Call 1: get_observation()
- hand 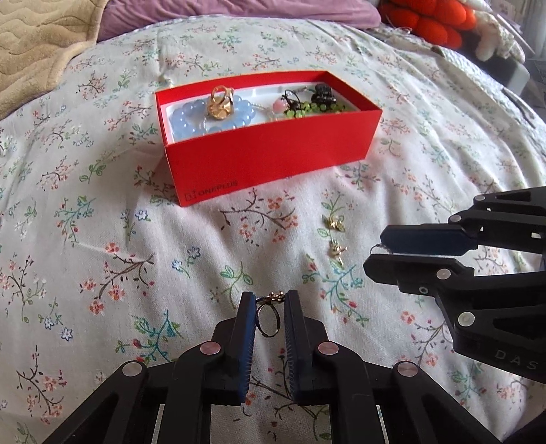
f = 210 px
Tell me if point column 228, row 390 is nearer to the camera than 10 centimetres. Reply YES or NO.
YES

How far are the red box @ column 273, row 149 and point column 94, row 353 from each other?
Just about 18.6 centimetres.

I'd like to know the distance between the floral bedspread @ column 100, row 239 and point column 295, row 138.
16.4 centimetres or so.

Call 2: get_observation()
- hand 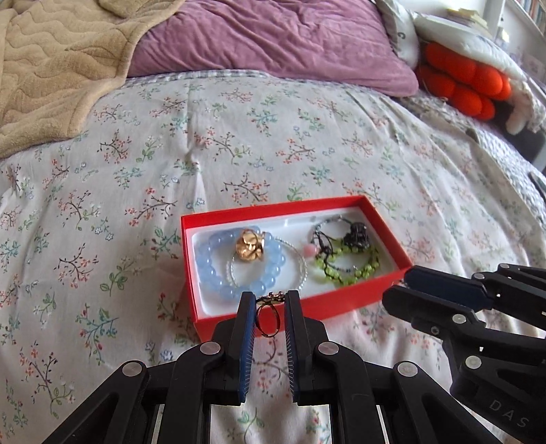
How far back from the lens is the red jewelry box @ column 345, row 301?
Its depth is about 19.1 centimetres.

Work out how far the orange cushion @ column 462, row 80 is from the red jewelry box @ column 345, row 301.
Around 89.7 centimetres, point to point.

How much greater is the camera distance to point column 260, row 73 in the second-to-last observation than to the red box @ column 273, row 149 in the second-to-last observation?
By about 3.7 centimetres.

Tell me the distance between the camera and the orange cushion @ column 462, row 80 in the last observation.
Depth: 58.1 centimetres.

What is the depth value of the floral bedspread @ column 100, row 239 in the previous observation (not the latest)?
The depth is 15.6 centimetres.

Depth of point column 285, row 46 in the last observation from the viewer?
I'd say 51.7 centimetres.

